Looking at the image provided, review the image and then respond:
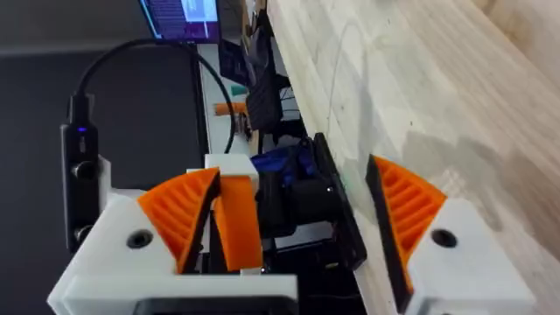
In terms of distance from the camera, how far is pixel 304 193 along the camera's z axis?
1.484ft

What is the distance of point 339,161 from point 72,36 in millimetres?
3188

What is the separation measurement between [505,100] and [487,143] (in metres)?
0.029

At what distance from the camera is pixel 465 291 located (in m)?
0.096

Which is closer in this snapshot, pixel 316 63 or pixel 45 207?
pixel 316 63

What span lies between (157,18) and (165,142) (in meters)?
1.119

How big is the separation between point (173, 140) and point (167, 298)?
305.1cm

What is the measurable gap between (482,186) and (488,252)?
0.366 feet

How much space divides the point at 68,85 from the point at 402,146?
320.0 cm

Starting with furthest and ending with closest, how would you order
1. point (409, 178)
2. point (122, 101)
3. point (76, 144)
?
point (122, 101), point (76, 144), point (409, 178)

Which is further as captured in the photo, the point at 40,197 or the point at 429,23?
the point at 40,197

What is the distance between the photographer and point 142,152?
2.875 meters

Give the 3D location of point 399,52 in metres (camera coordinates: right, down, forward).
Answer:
(0.099, -0.086, 0.274)

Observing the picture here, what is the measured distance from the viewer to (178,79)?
3.216 meters

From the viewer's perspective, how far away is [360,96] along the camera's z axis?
0.359 m

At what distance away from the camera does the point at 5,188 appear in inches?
92.58

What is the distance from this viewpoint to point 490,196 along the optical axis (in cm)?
19.7

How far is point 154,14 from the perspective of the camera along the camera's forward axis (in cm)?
221.3

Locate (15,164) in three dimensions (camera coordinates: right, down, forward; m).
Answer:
(-2.039, 0.091, 2.426)

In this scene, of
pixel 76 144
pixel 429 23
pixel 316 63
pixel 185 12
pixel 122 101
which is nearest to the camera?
pixel 429 23

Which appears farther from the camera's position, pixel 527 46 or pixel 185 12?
pixel 185 12

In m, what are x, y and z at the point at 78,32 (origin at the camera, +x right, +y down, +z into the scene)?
(-1.770, -1.037, 2.751)

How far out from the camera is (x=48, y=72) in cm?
275.6
